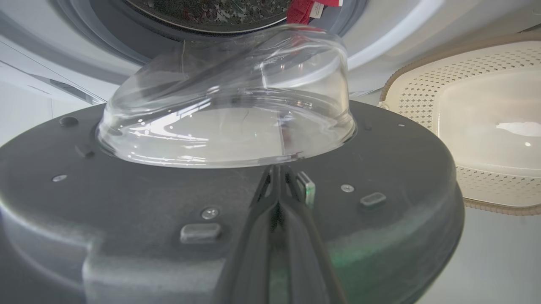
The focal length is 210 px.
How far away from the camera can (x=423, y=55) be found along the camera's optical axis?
1.030 ft

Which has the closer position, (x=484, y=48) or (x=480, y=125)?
(x=484, y=48)

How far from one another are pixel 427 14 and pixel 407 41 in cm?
5.6

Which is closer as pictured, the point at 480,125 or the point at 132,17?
the point at 132,17

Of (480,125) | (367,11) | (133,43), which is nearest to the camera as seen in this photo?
(367,11)

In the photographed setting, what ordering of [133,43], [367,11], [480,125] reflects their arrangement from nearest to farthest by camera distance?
[367,11]
[133,43]
[480,125]

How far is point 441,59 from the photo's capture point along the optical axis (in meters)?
0.299

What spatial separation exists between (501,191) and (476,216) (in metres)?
0.075

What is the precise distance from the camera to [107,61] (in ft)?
1.038

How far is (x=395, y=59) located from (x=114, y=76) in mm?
465

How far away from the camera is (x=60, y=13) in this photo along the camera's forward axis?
21.4 centimetres

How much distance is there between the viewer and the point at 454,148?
0.404m

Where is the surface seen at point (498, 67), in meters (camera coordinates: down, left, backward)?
(-0.145, -0.334, -0.284)

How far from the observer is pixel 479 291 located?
37.1 cm

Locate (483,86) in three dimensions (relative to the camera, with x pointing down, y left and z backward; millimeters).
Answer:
(-140, -370, -342)

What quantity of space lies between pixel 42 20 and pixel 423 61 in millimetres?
510

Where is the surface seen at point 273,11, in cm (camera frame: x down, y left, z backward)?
(-24.3, -0.6, -32.2)

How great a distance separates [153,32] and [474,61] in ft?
1.521

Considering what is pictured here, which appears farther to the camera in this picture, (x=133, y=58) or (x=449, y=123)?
(x=449, y=123)

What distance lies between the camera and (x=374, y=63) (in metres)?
0.343

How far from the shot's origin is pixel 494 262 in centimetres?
34.9

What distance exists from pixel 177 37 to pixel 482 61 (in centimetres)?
44.8

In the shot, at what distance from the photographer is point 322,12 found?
0.269m
